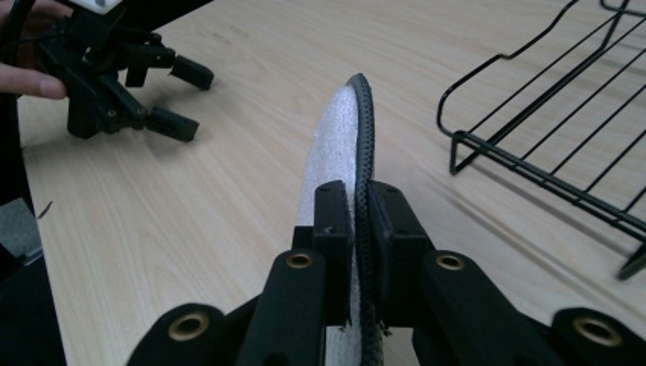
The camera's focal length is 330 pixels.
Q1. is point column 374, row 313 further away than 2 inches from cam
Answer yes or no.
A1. Yes

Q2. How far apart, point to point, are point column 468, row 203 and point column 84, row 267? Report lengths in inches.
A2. Just about 11.0 inches.

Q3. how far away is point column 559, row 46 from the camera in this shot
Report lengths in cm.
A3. Close to 29.5 centimetres.

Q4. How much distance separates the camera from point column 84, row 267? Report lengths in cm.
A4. 24.6 centimetres.

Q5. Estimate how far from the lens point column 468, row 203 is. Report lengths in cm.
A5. About 21.6 centimetres from the camera.

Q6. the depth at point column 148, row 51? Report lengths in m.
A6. Depth: 0.318 metres.

